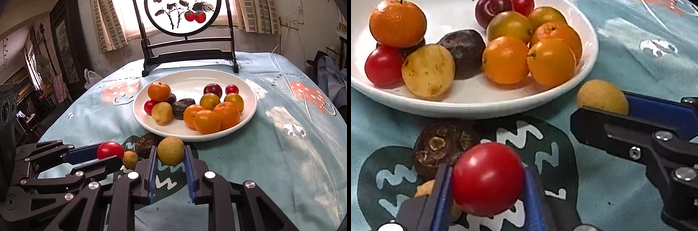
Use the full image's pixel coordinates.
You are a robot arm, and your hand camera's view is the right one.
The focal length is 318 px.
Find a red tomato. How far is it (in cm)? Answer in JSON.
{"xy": [488, 185], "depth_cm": 10.7}
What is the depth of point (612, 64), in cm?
29.8
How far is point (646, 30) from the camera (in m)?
0.336
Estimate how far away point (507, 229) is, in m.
0.172
